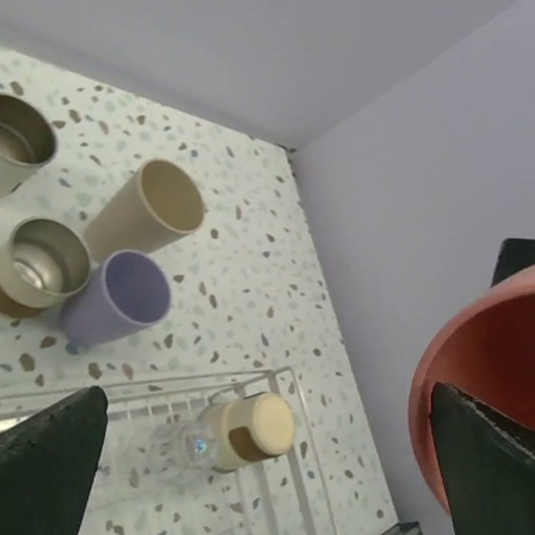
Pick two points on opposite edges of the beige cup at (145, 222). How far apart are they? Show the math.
Physical size ≈ 7.1 cm
Opposite edges: (126, 184), (158, 247)
Size in pixels = sqrt((158 - 126)^2 + (247 - 184)^2) = 71 px
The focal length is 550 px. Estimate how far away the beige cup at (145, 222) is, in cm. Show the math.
Depth = focal length * physical size / size in pixels = 550 * 7.1 / 71 = 55.0 cm
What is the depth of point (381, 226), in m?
0.991
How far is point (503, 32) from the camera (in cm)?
86.8
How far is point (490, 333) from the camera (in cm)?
18.0
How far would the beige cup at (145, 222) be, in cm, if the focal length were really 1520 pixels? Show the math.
Depth = focal length * physical size / size in pixels = 1520 * 7.1 / 71 = 152.0 cm
